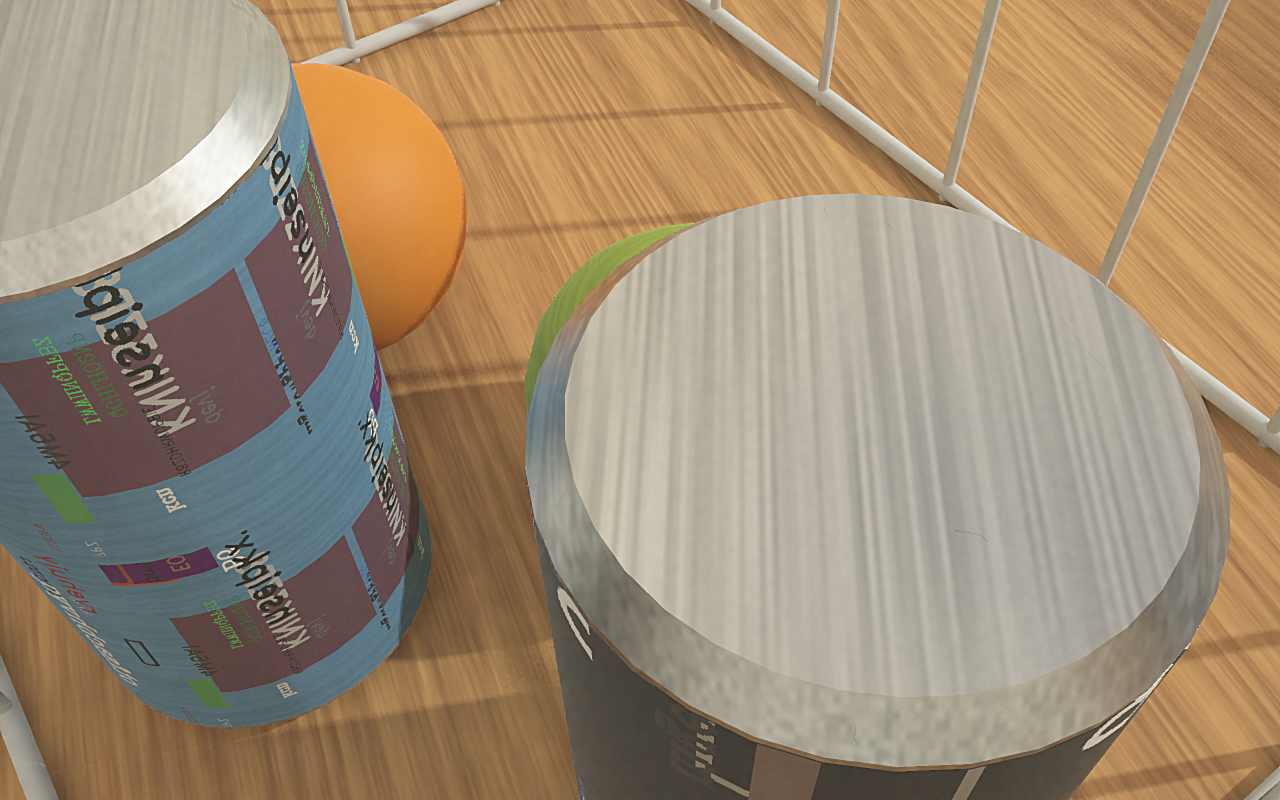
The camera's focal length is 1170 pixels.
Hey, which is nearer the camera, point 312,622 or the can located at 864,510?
the can located at 864,510
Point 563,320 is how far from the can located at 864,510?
about 4.5 inches
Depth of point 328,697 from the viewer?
about 8.5 inches
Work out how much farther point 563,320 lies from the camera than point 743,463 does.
about 4.1 inches
